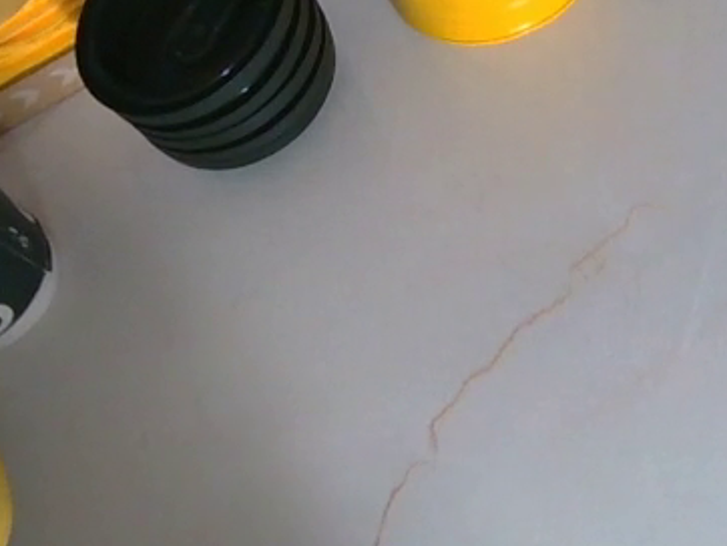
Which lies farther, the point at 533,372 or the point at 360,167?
the point at 360,167

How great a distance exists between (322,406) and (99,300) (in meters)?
0.111

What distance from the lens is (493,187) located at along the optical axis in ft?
0.956

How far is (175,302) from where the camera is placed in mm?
317

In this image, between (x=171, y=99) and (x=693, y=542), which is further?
(x=171, y=99)

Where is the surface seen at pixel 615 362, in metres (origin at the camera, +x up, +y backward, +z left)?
(-0.029, -0.256, -0.082)

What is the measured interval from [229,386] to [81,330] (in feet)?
0.244

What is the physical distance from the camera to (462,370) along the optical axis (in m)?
0.270

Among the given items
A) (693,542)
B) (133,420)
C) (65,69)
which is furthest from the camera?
(65,69)

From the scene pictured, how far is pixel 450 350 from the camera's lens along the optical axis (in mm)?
274

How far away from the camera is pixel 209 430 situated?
0.958 feet

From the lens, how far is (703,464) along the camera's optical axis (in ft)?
0.779

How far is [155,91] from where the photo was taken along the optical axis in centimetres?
28.6

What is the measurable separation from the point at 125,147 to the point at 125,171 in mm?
13

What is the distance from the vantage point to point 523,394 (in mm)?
262

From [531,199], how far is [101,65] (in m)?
0.167

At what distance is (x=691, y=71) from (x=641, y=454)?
0.140 m

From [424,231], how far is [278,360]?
0.235 ft

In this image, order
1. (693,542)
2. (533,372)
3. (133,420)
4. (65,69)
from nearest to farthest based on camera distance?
(693,542) < (533,372) < (133,420) < (65,69)

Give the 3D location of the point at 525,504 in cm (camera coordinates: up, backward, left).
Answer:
(-7.1, -25.0, -5.0)

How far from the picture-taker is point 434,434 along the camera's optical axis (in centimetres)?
26.6

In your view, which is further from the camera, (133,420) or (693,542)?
(133,420)

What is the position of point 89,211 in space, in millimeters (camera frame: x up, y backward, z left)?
(27, -347, 120)
